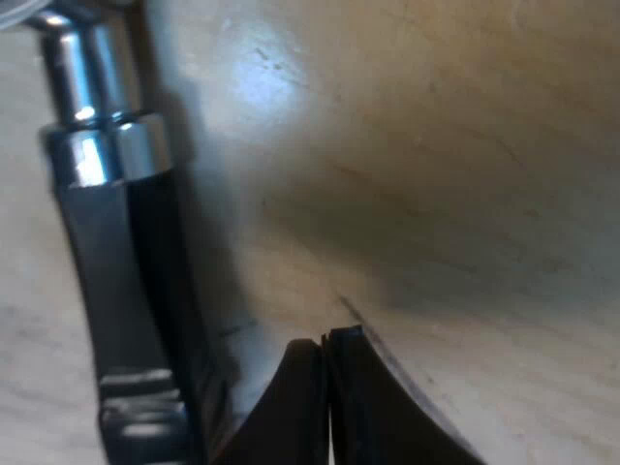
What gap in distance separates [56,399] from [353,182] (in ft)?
0.341

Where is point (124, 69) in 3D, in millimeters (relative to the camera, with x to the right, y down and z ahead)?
(-38, -34, 117)

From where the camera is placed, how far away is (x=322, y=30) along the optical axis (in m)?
0.124

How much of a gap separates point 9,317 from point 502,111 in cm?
13.3

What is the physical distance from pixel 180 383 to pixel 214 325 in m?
0.025

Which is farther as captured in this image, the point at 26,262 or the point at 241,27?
the point at 26,262

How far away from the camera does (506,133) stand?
0.428ft

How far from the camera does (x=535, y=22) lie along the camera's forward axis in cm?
12.2

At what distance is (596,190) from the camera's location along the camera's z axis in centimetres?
13.5

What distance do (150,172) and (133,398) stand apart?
1.98 inches

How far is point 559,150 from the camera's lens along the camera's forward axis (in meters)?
0.131

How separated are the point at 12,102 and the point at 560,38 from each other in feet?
0.392

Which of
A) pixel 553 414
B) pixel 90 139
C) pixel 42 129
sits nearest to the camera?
pixel 90 139

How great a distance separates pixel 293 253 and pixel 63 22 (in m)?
0.069

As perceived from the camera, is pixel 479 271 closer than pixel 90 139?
No

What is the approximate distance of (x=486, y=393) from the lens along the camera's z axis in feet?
0.519

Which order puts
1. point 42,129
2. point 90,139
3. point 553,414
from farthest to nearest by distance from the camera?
1. point 553,414
2. point 42,129
3. point 90,139

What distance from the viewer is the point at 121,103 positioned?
0.385 ft

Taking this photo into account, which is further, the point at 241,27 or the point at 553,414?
the point at 553,414

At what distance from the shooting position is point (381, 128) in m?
0.132

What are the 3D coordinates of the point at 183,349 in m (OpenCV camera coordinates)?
(-0.030, 0.023, 0.131)

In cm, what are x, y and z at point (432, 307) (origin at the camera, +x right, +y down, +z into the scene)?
(2.9, 1.6, 14.9)

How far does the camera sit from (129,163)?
0.117 m
